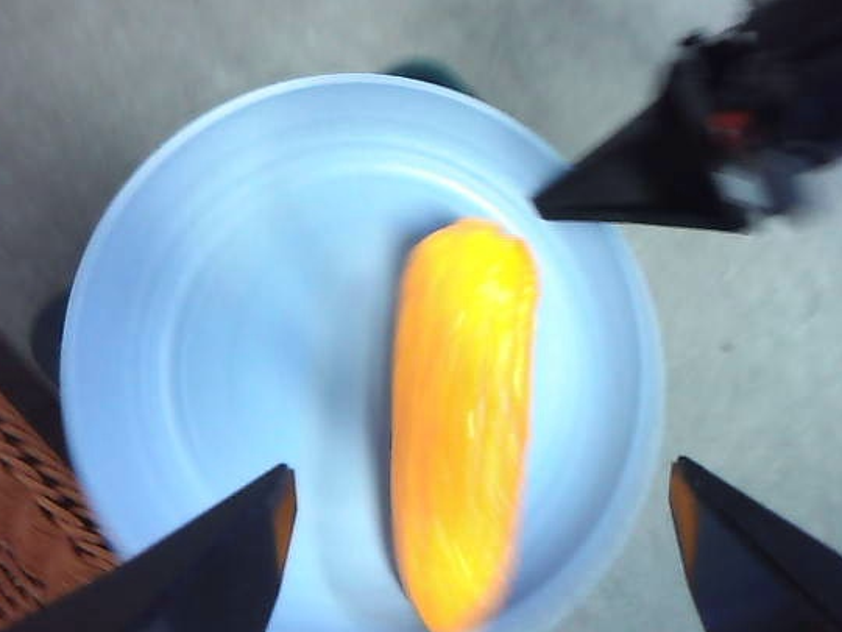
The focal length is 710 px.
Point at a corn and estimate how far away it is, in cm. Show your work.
Position in the image: (460, 420)
Edges: (392, 428), (528, 437)
Apparent span = sqrt((528 - 392)^2 + (437 - 428)^2) = 136 px
Actual span: about 4.5 cm
Distance = focal length * actual span / apparent span = 710 * 4.5 / 136 = 23.5 cm
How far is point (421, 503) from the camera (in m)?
0.224
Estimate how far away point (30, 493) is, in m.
0.256
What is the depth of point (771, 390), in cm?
42.1
